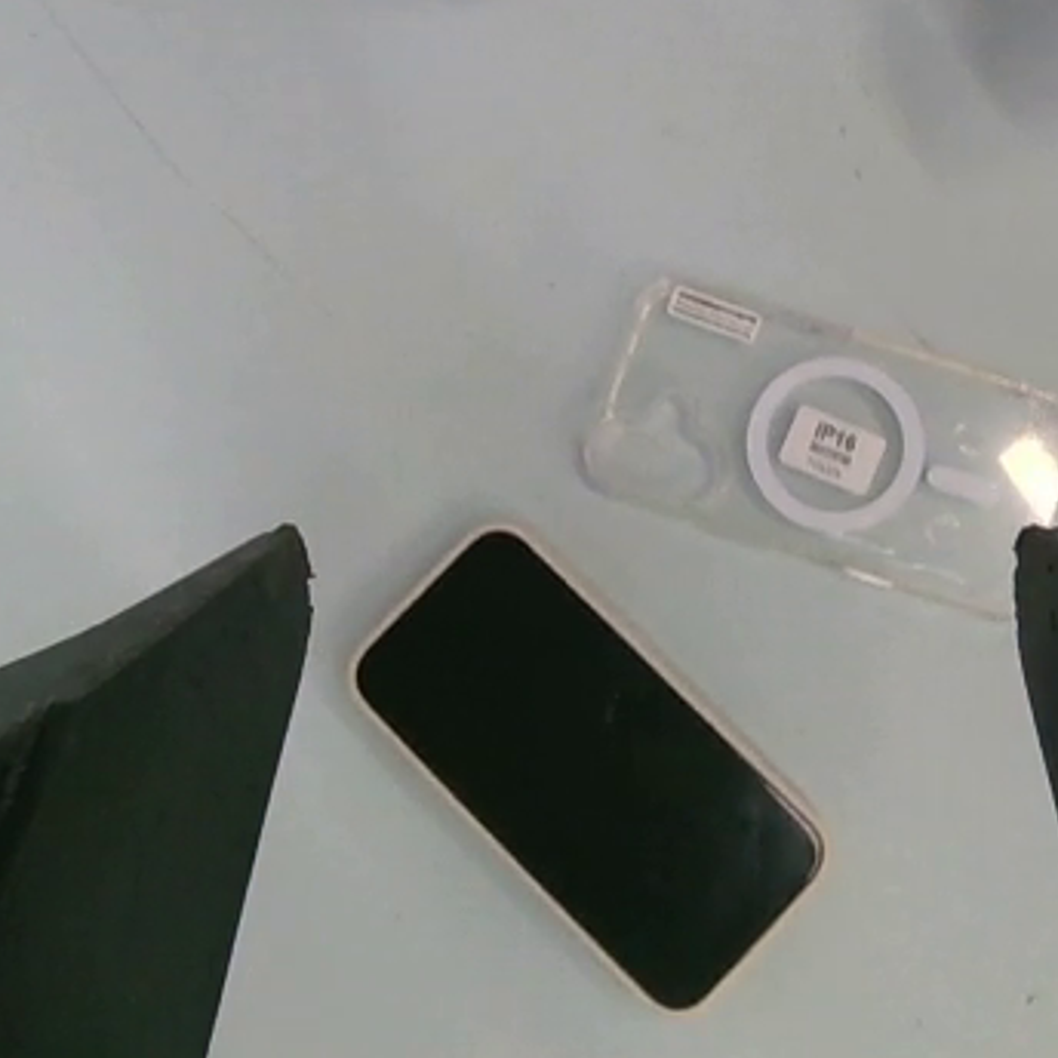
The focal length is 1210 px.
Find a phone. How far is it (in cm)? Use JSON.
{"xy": [530, 708], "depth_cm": 36.7}
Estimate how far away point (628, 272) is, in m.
0.405
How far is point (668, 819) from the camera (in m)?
0.360
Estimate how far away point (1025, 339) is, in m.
0.398
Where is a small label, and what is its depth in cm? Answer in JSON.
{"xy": [831, 450], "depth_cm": 38.4}
